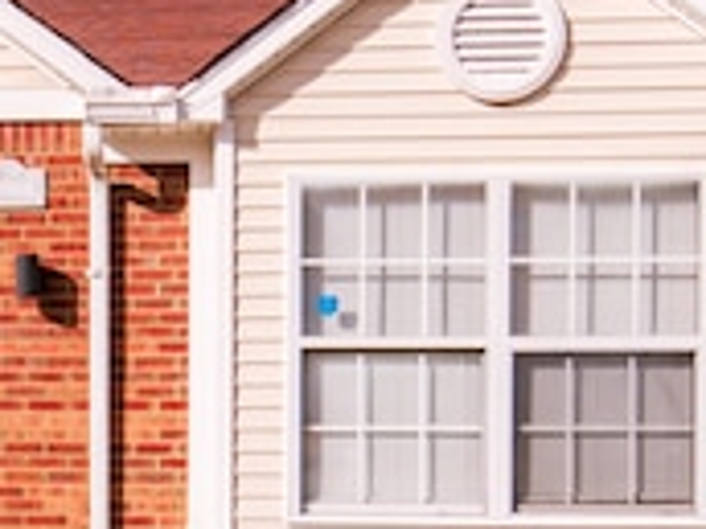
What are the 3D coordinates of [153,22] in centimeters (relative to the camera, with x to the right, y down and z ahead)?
(-133, -162, 873)

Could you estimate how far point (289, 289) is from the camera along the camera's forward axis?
265 inches

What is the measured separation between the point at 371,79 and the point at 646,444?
7.33ft

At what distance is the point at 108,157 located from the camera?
6680mm

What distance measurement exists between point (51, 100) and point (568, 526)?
10.9 ft

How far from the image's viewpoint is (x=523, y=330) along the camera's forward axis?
688 centimetres

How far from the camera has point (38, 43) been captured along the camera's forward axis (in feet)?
21.5

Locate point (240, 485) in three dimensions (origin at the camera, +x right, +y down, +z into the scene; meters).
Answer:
(-0.59, 1.10, 6.76)

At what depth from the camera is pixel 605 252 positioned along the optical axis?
6.95 m

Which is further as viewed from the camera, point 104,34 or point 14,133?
point 104,34

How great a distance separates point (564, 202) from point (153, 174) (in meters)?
2.05

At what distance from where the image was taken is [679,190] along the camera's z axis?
6.98m

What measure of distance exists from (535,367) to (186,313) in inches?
68.4

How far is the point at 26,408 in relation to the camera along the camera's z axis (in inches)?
266

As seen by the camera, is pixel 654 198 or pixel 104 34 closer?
pixel 654 198

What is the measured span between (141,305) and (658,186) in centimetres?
263

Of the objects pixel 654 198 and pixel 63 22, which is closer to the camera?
pixel 654 198

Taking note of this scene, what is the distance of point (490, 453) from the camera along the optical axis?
6856 millimetres

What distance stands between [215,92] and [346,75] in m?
0.68

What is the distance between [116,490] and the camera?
22.4 ft

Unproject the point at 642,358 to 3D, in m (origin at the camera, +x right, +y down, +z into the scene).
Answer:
(1.36, 0.45, 6.98)
